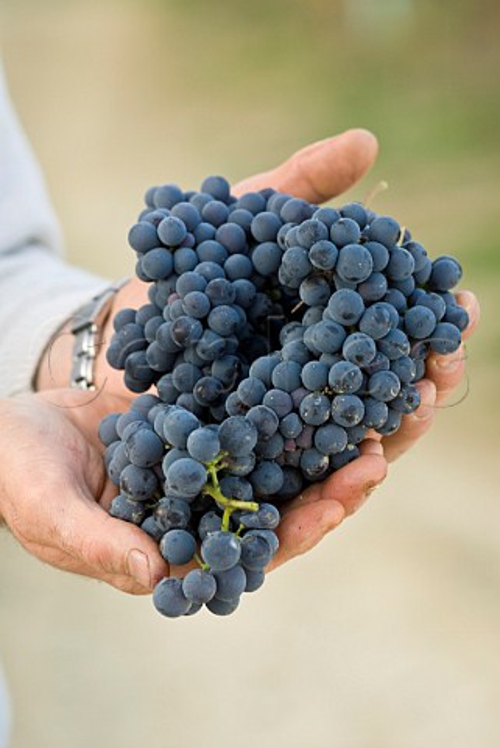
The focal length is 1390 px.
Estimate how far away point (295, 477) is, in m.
0.534
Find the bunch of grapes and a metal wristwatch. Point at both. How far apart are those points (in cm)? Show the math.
Bunch of grapes: at (259, 370), depth ≈ 52.9 cm
Metal wristwatch: at (91, 335), depth ≈ 69.0 cm
Gap across the image ≈ 8.4 cm
Depth gap = 69.0 − 52.9 = 16.1 cm
Distance = √(gap across the image² + depth gap²) = √(8.4² + 16.1²) = 18.2 cm
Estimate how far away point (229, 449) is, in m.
0.499
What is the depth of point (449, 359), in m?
0.558
